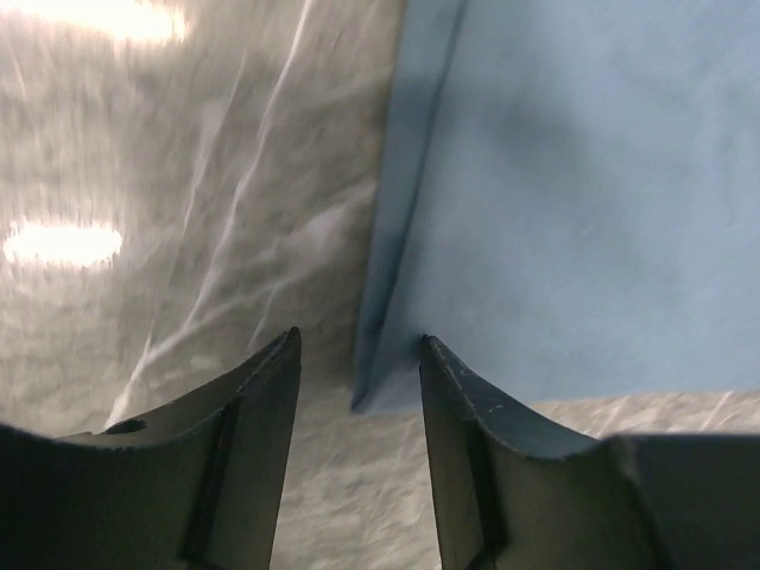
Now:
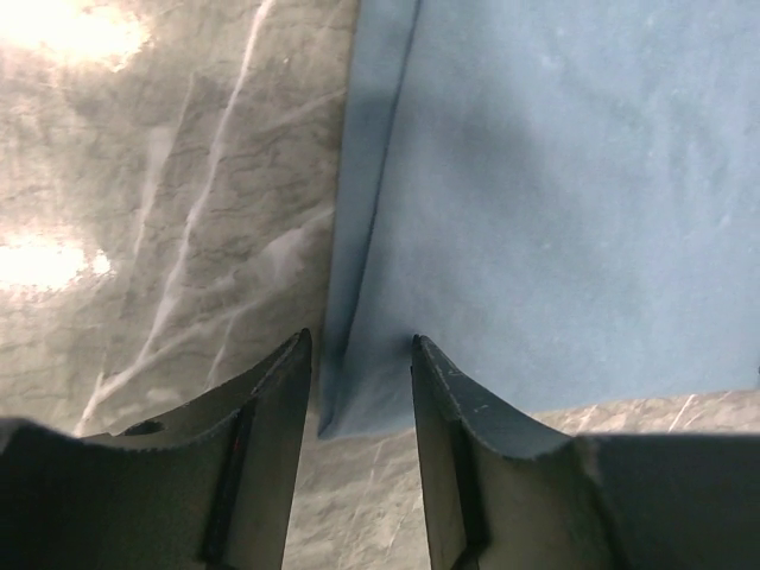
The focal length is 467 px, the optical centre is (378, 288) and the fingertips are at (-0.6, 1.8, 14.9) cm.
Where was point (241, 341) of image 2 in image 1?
[280, 314]
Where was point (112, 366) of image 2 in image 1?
[159, 331]
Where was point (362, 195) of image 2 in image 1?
[404, 175]
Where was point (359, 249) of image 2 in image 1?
[398, 230]
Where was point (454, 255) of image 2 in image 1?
[492, 238]
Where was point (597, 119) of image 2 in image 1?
[645, 103]
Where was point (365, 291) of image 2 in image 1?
[403, 270]
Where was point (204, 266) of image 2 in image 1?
[249, 239]
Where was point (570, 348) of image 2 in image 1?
[603, 337]
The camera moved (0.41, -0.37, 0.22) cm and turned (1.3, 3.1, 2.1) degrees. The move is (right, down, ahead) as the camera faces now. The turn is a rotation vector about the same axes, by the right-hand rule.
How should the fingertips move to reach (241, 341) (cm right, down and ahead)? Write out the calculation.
Match in image 1: (280, 314)
Lens distortion: small, but the shift is too small to rely on once the turn is undone
Depth by eye ≈ 14.4 cm
Right of the camera = (x − centre x) × depth ÷ focal length = (241 − 378) × 14.4 ÷ 467 = -4.2 cm
Down from the camera = (y − centre y) × depth ÷ focal length = (341 − 288) × 14.4 ÷ 467 = 1.6 cm
From the fingertips = (right, down, depth) − fingertips = (-4.2, 1.6, 14.4) − (-0.6, 1.8, 14.9) = (-3.6, -0.2, -0.5) cm
If I closed now, would that point be between the fingertips? maybe
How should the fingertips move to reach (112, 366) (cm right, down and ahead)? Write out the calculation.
Match in image 1: (159, 331)
Lens distortion: small, but the shift is too small to rely on once the turn is undone
Depth by eye ≈ 13.1 cm
Right of the camera = (x − centre x) × depth ÷ focal length = (112 − 378) × 13.1 ÷ 467 = -7.5 cm
Down from the camera = (y − centre y) × depth ÷ focal length = (366 − 288) × 13.1 ÷ 467 = 2.2 cm
From the fingertips = (right, down, depth) − fingertips = (-7.5, 2.2, 13.1) − (-0.6, 1.8, 14.9) = (-6.9, 0.4, -1.8) cm
If I closed now, would that point be between the fingertips? no
